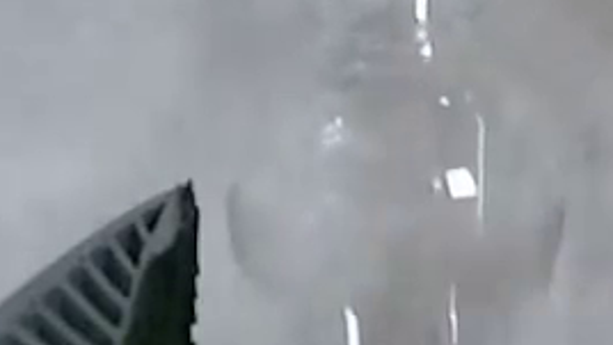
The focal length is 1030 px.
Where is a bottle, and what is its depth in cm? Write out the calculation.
Position in the image: (396, 218)
Edge pixels: (236, 251), (556, 251)
Span in the image = 556 - 236 = 320 px
Physical span ≈ 4.6 cm
Distance from the camera = focal length × physical span / span in the image = 1030 × 4.6 / 320 = 14.8 cm
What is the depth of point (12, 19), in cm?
14.0
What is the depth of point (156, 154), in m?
0.15
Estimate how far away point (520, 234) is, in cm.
14.3
